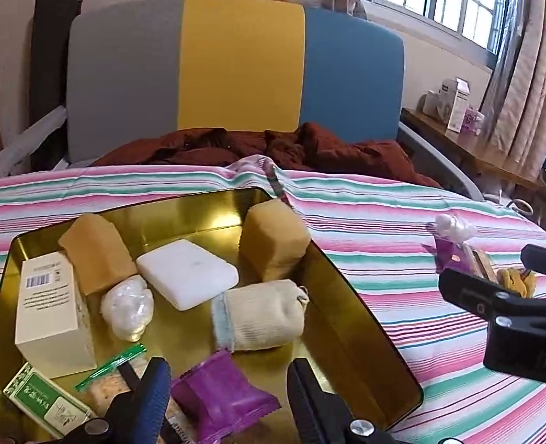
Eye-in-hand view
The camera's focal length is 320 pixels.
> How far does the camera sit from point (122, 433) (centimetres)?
6
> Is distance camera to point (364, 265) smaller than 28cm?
no
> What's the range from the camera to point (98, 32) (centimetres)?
78
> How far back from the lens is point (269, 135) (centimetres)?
92
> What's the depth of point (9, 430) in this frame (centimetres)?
12
